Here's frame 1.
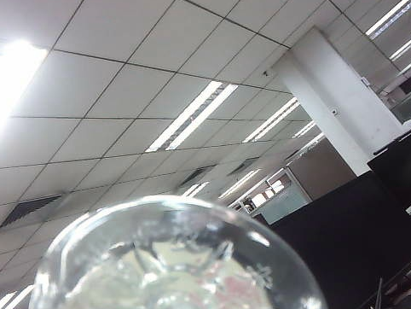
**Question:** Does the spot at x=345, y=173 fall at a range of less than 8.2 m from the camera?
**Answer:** yep

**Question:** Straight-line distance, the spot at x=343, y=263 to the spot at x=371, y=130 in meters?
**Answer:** 2.42 m

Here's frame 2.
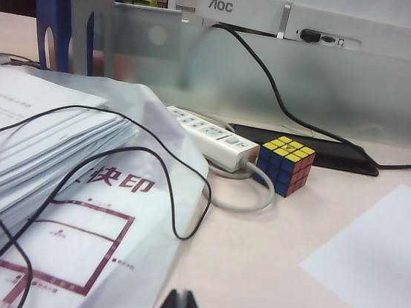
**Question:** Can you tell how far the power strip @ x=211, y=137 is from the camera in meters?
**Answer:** 0.50 m

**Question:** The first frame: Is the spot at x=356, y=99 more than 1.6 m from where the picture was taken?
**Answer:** yep

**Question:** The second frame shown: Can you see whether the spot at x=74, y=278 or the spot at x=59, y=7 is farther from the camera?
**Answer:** the spot at x=59, y=7

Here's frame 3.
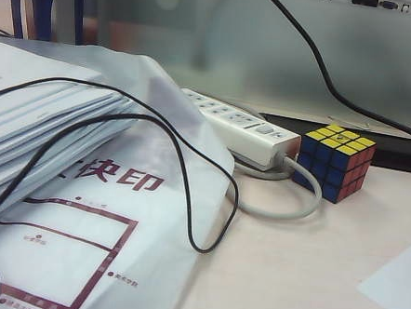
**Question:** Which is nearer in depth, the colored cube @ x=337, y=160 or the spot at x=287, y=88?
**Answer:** the colored cube @ x=337, y=160

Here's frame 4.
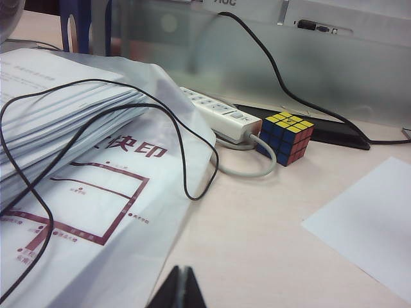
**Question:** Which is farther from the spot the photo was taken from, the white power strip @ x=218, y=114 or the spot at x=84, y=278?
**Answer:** the white power strip @ x=218, y=114

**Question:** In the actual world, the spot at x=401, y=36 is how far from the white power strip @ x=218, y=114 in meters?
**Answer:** 0.51 m

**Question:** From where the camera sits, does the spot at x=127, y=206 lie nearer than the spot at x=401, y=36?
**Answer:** yep

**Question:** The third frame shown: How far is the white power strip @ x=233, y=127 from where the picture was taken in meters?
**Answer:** 0.47 m

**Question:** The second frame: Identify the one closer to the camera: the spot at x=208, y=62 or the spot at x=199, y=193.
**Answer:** the spot at x=199, y=193

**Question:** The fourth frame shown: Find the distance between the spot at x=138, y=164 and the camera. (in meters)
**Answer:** 0.34 m

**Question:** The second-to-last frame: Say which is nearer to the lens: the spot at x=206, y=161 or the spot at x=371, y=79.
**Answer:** the spot at x=206, y=161

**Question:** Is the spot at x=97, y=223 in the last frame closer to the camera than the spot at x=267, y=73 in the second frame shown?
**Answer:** yep

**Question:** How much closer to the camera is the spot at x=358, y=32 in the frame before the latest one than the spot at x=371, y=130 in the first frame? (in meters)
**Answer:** 2.76 m

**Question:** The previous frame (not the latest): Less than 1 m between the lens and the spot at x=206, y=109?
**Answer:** yep

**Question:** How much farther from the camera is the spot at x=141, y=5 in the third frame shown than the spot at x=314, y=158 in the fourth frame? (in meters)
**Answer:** 0.16 m

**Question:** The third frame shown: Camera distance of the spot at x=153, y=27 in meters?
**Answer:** 0.64 m

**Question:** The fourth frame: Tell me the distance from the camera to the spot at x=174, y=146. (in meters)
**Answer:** 0.38 m

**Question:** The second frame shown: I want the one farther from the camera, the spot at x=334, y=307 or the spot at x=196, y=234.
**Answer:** the spot at x=196, y=234

